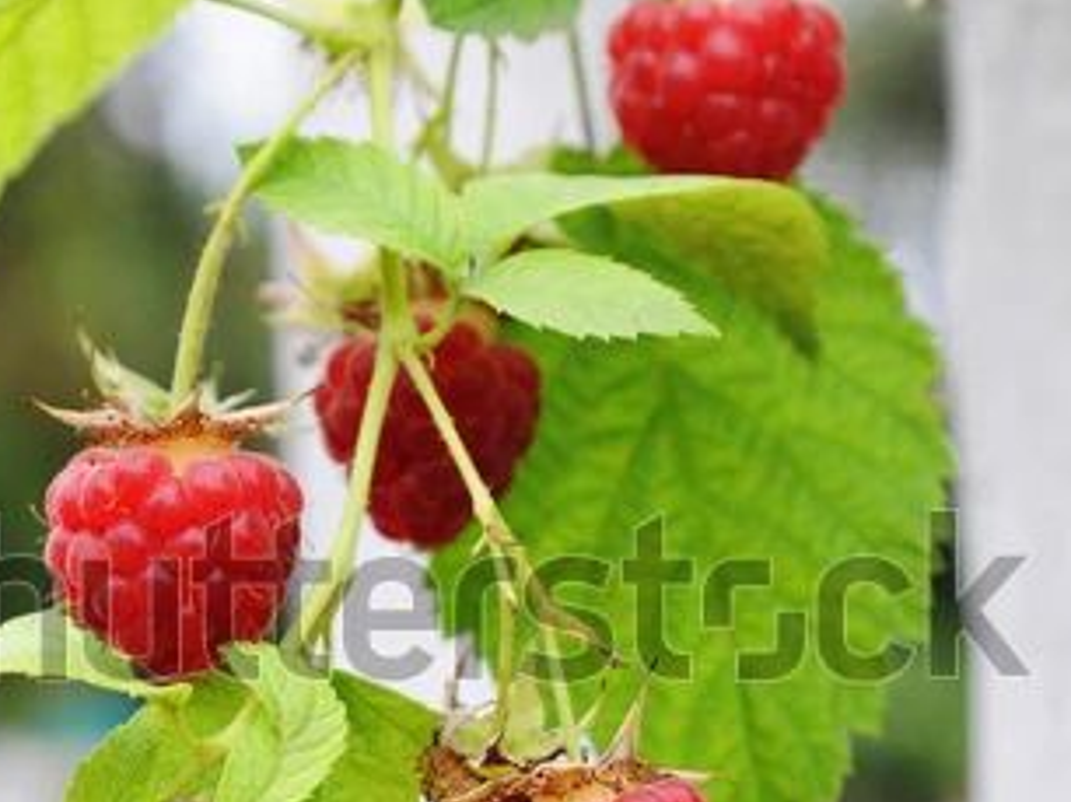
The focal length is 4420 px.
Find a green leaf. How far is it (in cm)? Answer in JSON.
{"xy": [747, 516], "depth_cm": 38.1}
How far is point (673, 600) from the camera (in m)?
0.379
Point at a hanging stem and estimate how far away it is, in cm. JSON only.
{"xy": [232, 222], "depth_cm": 33.7}
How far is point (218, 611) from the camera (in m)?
0.327
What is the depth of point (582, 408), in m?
0.385
